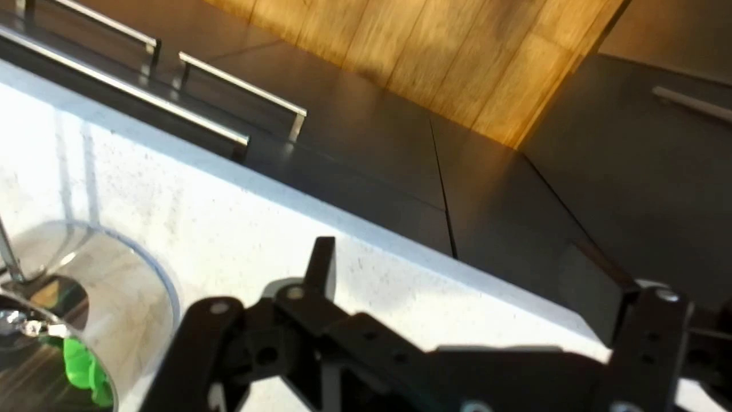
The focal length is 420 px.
The surface at (8, 196) is at a depth of 357 millimetres.
Along the camera's viewing axis, the surface at (306, 147) is 539 millimetres out.
The surface at (448, 75) appears at a camera distance of 1250 millimetres.
